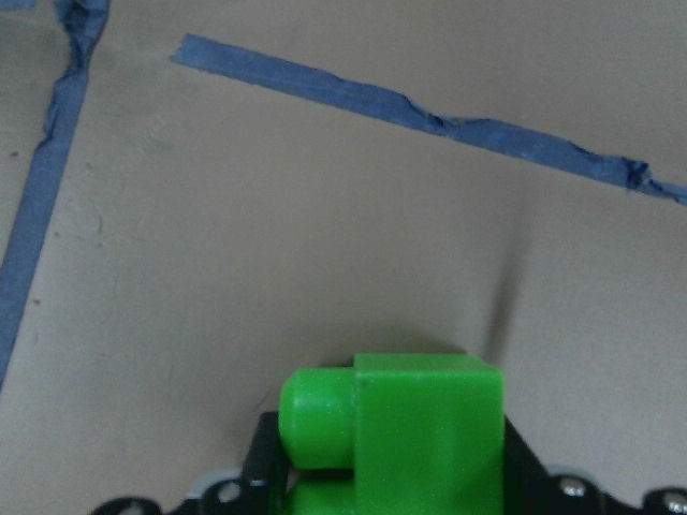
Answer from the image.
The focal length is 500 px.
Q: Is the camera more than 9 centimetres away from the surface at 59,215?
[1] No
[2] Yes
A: 2
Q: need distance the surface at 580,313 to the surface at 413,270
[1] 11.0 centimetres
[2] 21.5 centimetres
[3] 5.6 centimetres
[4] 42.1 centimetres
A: 3
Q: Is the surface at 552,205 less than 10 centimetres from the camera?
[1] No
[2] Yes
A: 1
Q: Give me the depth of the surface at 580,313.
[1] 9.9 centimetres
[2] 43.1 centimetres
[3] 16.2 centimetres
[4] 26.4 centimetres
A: 3
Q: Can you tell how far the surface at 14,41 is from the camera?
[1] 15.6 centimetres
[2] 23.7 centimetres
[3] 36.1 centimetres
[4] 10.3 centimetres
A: 1
